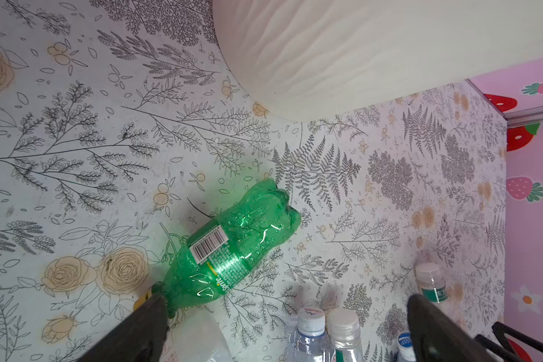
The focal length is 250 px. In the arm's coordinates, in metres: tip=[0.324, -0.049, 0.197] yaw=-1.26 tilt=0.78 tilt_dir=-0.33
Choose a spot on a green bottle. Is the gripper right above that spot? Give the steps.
Green bottle: at (227, 248)
Going straight down, the gripper lands at: (203, 250)
Error right in the picture ≈ 0.018 m
Error up in the picture ≈ 0.001 m
Picture right, in the arm's axes = (cos(yaw), sin(yaw)) = (cos(-1.26), sin(-1.26)) = (0.306, -0.952)
Picture up, in the arm's axes = (-sin(yaw), cos(yaw)) = (0.952, 0.306)
Move = error right × picture right + error up × picture up = 0.018 × (0.306, -0.952) + 0.001 × (0.952, 0.306) = (0.006, -0.017) m
New position = tip + move = (0.324, -0.049) + (0.006, -0.017) = (0.330, -0.066) m
Length of the move = √(0.006² + (-0.017)²) = 0.018 m
Lined up (within 0.02 m)? 0.018 < 0.02, so yes
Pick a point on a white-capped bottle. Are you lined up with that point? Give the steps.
White-capped bottle: at (342, 319)
Going straight down, the gripper lands at: (203, 250)
Error right in the picture ≈ 0.178 m
Error up in the picture ≈ -0.098 m
Picture right, in the arm's axes = (cos(yaw), sin(yaw)) = (cos(-1.26), sin(-1.26)) = (0.306, -0.952)
Picture up, in the arm's axes = (-sin(yaw), cos(yaw)) = (0.952, 0.306)
Move = error right × picture right + error up × picture up = 0.178 × (0.306, -0.952) + (-0.098) × (0.952, 0.306) = (-0.039, -0.199) m
New position = tip + move = (0.324, -0.049) + (-0.039, -0.199) = (0.285, -0.248) m
Length of the move = √((-0.039)² + (-0.199)²) = 0.203 m
Lined up (within 0.02 m)? 0.203 ≥ 0.02, so no
